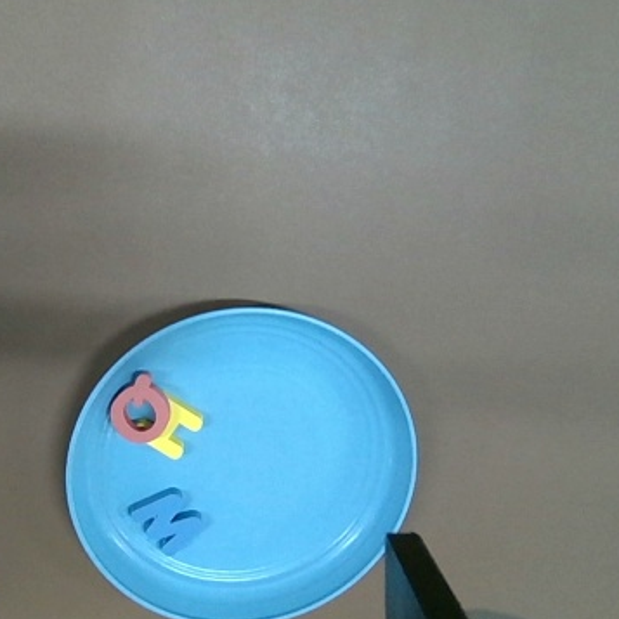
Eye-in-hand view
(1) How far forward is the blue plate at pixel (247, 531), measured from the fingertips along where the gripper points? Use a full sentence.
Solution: The along-axis distance from the fingertips to the blue plate works out to 229 millimeters.
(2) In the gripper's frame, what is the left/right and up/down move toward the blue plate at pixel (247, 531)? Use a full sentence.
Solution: The sideways and vertical offset from the gripper's axis to the blue plate at pixel (247, 531) is 22 millimeters right and 108 millimeters down.
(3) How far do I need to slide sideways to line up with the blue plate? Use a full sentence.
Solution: Taken left-right from the claw, the blue plate is located 22 millimeters right.
